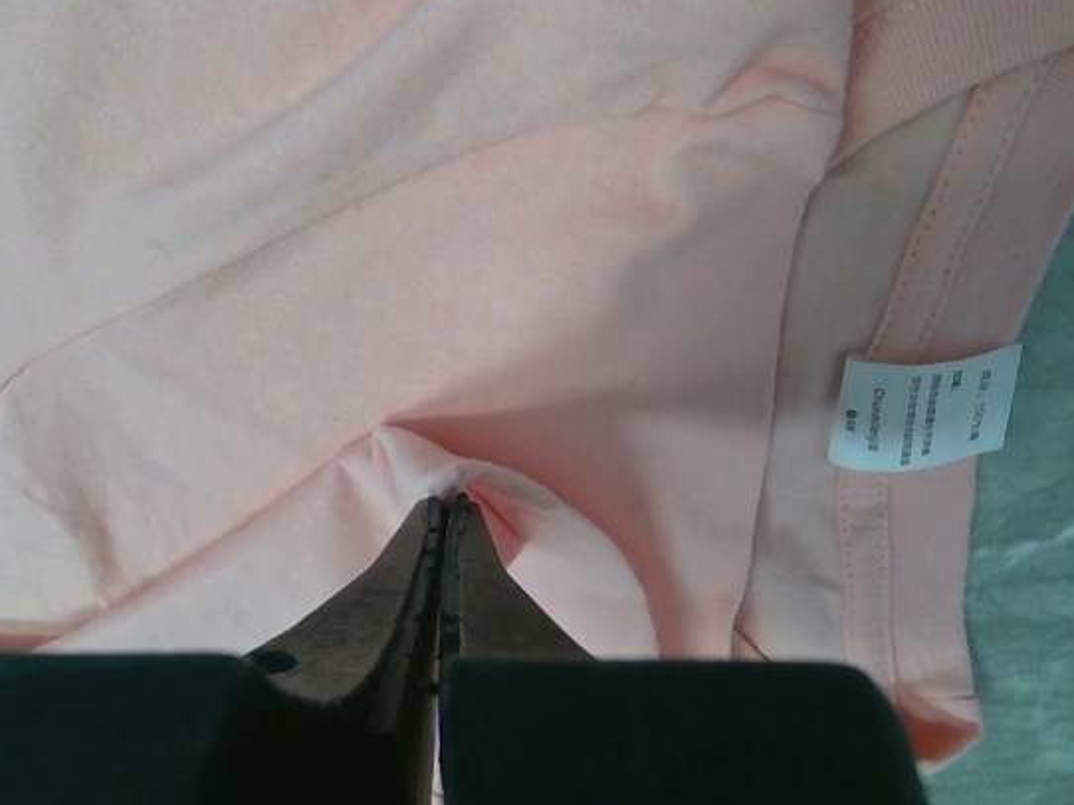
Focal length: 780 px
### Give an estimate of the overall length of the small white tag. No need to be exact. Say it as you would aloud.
thirty-five millimetres

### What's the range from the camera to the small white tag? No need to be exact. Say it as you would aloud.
one hundred sixty-two millimetres

